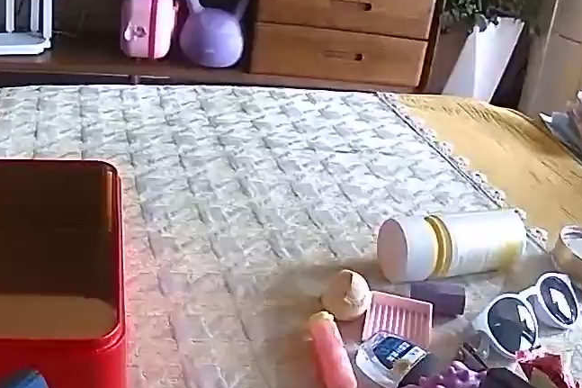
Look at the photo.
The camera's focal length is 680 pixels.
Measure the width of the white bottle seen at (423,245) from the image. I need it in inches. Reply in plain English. I'd estimate 1.7 inches.
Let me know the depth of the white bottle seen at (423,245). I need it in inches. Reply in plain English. Somewhere near 17.5 inches.
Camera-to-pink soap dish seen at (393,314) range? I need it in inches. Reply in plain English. 16.9 inches or so.
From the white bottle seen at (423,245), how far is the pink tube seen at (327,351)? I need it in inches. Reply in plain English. 4.5 inches or so.
